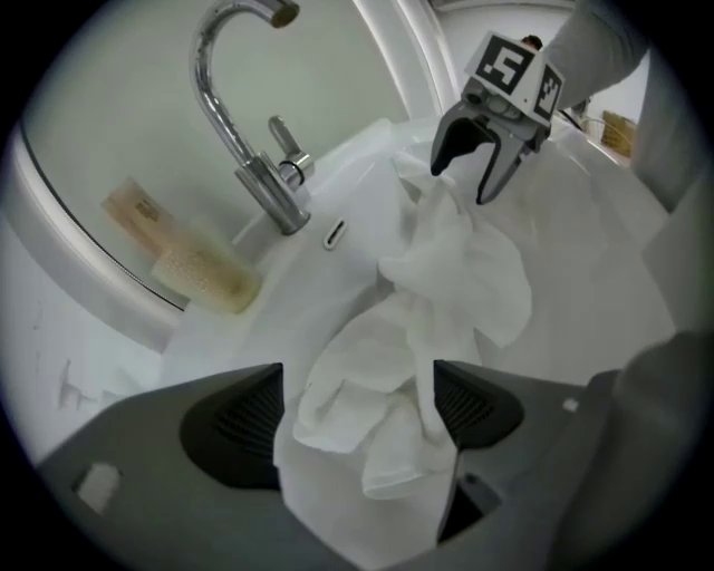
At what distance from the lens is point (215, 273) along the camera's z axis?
135 millimetres

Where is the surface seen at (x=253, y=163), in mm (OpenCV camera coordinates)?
(-120, -135, 144)

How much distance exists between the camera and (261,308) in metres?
0.158

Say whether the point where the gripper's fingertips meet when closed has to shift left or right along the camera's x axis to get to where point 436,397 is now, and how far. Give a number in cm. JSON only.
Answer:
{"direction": "right", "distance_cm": 3.3}

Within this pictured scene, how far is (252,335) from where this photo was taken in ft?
0.480

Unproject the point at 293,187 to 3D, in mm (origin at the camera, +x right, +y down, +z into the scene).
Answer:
(-95, -137, 209)

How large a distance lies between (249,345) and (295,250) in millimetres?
118

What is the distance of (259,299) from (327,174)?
0.879 ft

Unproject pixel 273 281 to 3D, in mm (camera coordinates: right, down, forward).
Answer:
(-97, -3, 173)

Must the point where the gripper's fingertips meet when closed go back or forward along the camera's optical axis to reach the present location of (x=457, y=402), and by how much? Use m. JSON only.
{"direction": "back", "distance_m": 0.051}

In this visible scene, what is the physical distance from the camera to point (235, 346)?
14.0 cm

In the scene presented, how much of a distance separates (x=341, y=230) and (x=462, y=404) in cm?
21.6

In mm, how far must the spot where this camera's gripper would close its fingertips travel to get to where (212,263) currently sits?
172

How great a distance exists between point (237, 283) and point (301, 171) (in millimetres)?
172

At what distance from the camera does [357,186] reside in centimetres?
25.9

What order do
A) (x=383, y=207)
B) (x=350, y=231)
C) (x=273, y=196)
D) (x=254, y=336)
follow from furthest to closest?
(x=383, y=207), (x=350, y=231), (x=273, y=196), (x=254, y=336)

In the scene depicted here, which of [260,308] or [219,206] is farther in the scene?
[219,206]

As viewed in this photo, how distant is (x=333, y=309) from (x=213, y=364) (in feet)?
0.487

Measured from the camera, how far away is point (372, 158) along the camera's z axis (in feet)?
1.019

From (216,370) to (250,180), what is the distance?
0.692 ft

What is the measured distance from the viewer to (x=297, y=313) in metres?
0.171

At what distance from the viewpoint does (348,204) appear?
0.779 feet

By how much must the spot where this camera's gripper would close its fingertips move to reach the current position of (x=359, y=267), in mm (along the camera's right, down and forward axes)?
(-10, -76, 105)

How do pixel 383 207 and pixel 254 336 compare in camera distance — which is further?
pixel 383 207

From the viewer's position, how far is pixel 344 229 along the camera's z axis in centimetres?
22.2

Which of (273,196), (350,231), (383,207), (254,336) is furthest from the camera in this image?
(383,207)

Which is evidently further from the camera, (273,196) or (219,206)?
(219,206)
